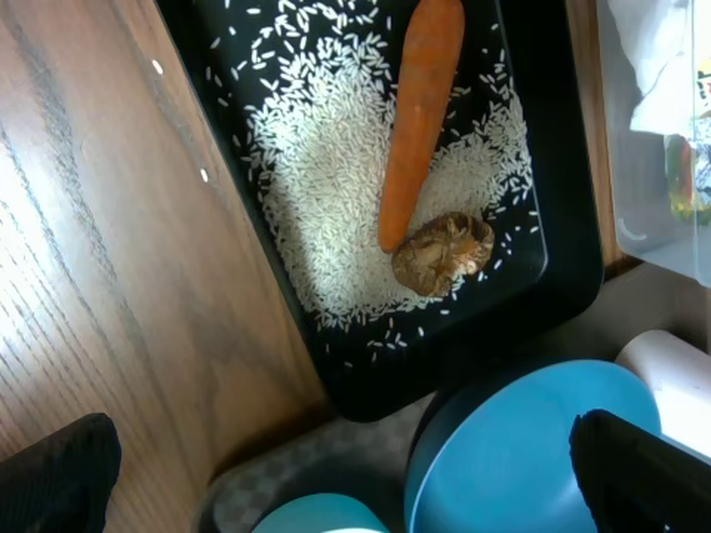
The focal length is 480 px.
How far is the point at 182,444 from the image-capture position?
285mm

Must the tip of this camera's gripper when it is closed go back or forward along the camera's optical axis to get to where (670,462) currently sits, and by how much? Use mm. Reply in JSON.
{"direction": "back", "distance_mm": 23}

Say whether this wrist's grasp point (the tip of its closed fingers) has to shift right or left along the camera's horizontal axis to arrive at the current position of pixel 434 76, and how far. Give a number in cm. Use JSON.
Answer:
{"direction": "right", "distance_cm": 4.2}

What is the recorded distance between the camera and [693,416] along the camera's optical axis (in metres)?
0.326

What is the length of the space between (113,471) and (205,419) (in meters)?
0.202

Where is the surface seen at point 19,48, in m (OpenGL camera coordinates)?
(-0.147, 0.096, -0.206)

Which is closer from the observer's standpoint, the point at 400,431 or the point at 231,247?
the point at 231,247

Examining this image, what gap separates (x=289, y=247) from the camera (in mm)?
270

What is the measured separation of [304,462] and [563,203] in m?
0.236

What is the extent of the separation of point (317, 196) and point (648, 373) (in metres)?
0.284

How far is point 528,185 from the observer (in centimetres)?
30.9

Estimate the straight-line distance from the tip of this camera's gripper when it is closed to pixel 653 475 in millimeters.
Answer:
53

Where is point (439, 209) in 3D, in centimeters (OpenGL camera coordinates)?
(5.0, 3.4, -29.0)

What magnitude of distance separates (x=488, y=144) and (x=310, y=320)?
15.0 cm

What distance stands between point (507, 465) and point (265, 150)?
0.300 meters

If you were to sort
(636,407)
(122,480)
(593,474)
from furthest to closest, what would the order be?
(636,407) > (122,480) > (593,474)

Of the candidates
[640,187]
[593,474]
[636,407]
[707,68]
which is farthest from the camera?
[636,407]

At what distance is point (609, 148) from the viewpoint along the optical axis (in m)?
0.322

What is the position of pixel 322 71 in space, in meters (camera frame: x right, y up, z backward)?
(-0.017, 0.101, -0.248)

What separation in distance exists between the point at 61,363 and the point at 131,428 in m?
0.054

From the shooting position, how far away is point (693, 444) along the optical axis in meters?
0.333

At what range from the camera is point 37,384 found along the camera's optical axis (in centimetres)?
24.8

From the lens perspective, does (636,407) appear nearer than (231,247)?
No

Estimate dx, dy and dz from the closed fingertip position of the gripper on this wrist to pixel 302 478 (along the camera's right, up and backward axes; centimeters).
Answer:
(-3.3, -10.8, -22.5)

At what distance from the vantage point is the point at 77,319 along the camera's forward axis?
0.246 metres

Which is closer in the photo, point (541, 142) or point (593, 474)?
point (593, 474)

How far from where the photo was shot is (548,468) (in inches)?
15.35
